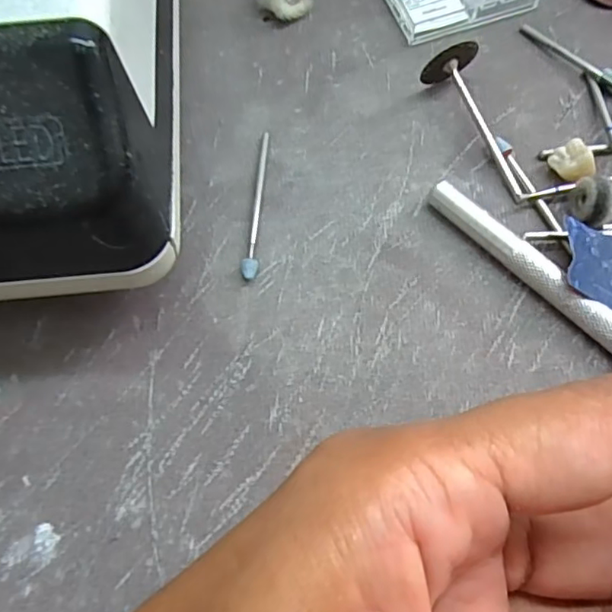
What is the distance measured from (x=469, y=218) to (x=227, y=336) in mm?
70

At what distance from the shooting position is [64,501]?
0.13m

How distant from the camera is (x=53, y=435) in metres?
0.14

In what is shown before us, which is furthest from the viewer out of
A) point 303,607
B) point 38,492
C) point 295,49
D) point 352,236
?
point 295,49

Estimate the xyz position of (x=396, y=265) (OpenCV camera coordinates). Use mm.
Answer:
(24, -11, 152)

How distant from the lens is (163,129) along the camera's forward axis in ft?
0.41

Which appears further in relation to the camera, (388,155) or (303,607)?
(388,155)

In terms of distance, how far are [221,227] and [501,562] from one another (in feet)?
0.34

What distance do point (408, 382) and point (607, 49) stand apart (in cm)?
12.2

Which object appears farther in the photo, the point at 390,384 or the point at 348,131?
the point at 348,131

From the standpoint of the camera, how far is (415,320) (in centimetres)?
14.7

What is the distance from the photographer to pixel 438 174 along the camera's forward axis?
16.3 cm

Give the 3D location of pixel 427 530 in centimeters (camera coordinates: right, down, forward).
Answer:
(1.7, 3.1, 8.0)

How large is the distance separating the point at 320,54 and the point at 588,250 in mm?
98

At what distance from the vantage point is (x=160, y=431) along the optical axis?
0.14 m

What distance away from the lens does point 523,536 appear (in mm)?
104

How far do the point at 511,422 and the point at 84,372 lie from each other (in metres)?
0.10

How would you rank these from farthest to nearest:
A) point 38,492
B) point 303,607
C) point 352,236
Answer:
point 352,236, point 38,492, point 303,607

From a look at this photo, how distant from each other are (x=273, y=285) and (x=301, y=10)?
9.3 centimetres

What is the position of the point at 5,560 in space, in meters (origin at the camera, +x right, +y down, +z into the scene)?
(-0.066, 0.056, 0.127)

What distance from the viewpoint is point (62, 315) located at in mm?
148

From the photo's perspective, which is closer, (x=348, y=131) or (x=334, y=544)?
(x=334, y=544)

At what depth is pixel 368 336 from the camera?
145 millimetres
